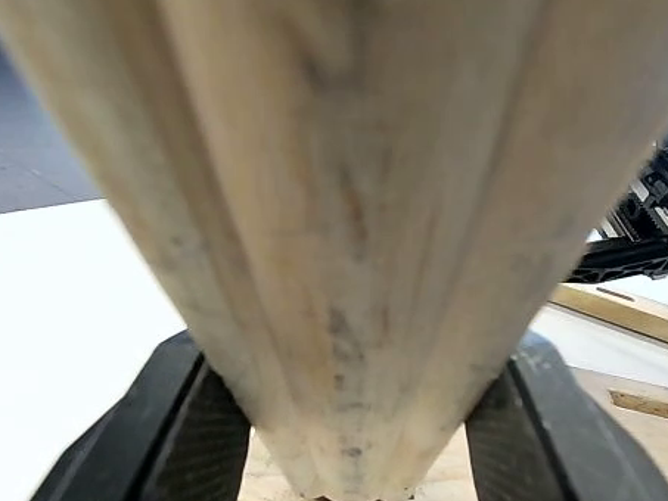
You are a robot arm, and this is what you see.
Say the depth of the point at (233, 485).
7.5 centimeters.

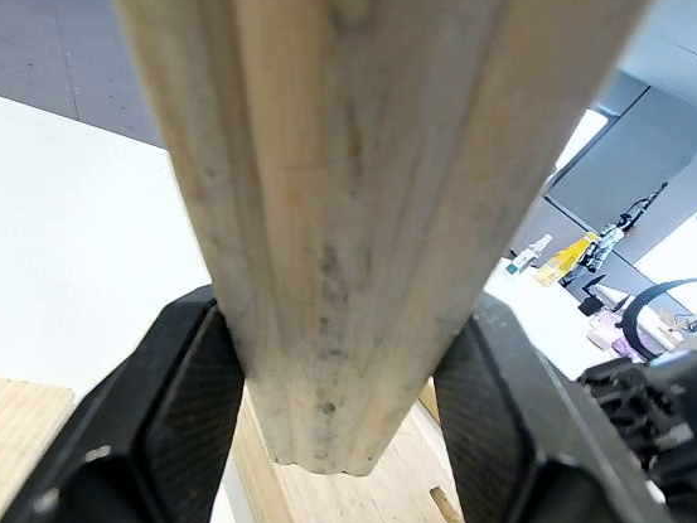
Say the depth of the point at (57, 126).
35.1 centimeters.

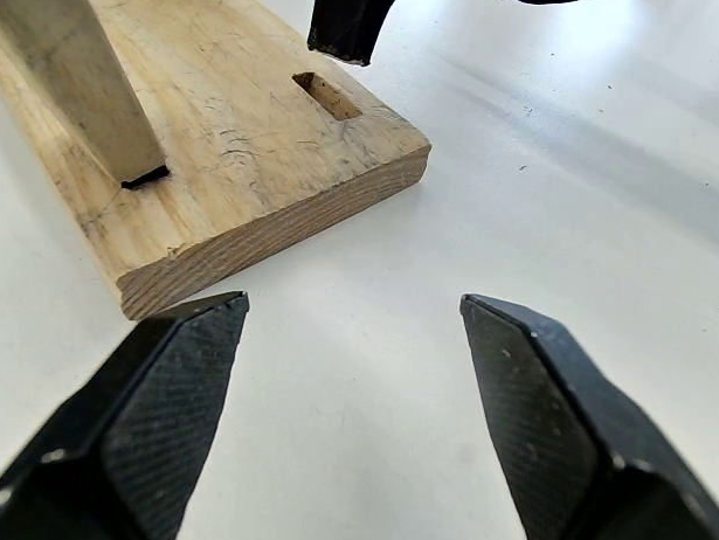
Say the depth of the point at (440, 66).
26.9 centimeters.

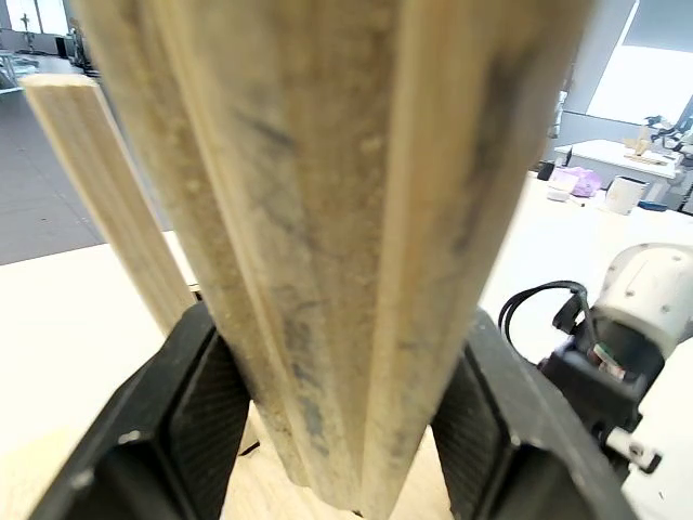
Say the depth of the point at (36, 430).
23.3 centimeters.

